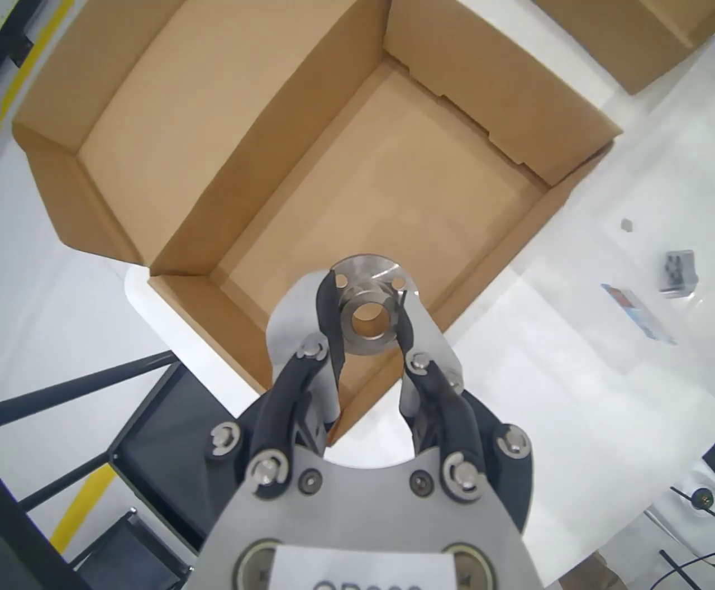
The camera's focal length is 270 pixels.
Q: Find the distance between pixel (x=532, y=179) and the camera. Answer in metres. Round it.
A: 0.24m
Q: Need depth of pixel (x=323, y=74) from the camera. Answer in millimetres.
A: 211mm
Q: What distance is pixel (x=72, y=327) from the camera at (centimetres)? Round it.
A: 95cm
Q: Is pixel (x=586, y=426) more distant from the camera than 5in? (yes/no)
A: yes
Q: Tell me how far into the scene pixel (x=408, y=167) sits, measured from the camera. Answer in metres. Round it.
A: 0.25m
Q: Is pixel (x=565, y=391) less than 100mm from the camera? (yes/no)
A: no
